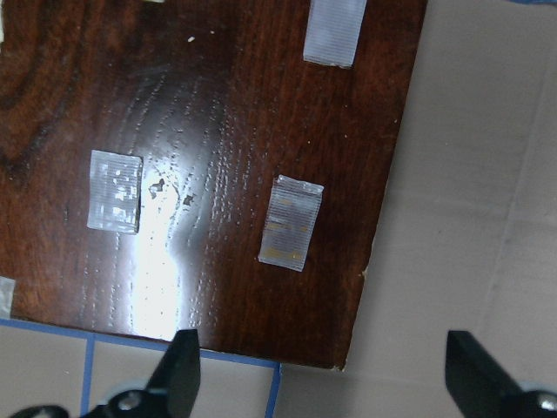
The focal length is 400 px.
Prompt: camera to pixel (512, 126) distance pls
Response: Roughly 45.9 centimeters

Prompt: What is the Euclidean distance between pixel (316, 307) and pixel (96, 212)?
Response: Roughly 16.1 centimeters

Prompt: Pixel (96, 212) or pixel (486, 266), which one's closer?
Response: Pixel (96, 212)

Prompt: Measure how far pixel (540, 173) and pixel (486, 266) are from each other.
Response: Roughly 12.5 centimeters

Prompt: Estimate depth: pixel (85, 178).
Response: Roughly 26.2 centimeters

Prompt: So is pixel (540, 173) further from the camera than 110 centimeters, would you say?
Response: No

